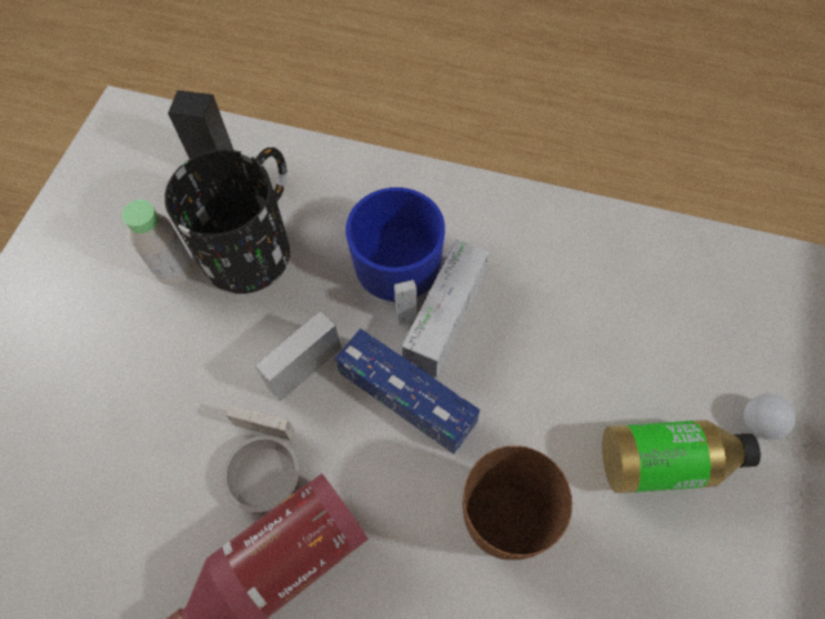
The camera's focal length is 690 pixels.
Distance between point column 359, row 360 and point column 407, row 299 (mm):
75 millimeters
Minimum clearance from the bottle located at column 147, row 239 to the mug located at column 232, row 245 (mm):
7 millimeters
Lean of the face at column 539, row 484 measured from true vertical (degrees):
7°
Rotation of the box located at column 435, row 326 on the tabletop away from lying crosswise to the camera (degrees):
65°
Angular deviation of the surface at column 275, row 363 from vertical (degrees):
89°
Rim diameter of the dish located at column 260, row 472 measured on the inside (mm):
62 millimeters
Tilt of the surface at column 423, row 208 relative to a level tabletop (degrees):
87°
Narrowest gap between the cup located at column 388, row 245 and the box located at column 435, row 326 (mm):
6 millimeters
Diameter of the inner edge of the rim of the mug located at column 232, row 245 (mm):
95 millimeters
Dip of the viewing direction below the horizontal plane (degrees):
64°
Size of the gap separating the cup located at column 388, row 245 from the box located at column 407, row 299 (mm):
12 millimeters
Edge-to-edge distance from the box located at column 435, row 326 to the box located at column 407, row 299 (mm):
7 millimeters
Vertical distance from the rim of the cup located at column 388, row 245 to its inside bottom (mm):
62 millimeters
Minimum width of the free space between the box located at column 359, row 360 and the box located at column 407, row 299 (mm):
38 millimeters
